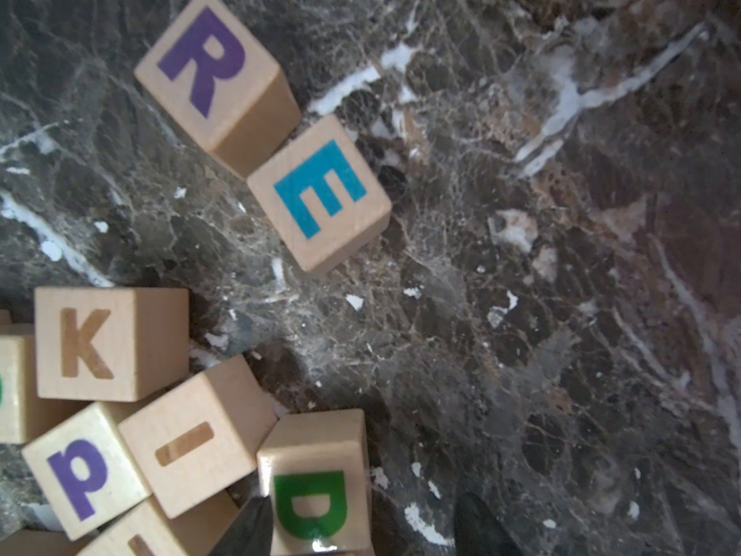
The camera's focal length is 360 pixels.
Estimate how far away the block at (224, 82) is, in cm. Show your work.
Real size ≈ 2.9 cm
Opposite edges: (180, 126), (262, 46)
Apparent size = √((262 − 180)² + (126 − 46)²) = 115 px
Depth = focal length × real size / apparent size = 360 × 2.9 / 115 = 9.1 cm
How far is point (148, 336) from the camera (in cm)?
10.8
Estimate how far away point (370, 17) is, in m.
0.121
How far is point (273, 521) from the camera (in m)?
0.098
